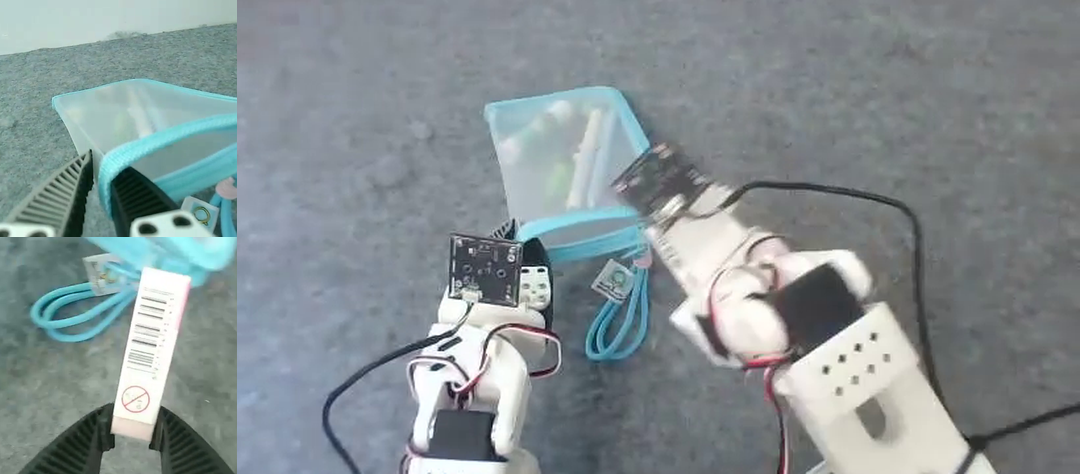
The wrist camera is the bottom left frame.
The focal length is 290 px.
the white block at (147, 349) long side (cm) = 6
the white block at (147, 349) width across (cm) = 2
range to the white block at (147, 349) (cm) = 11
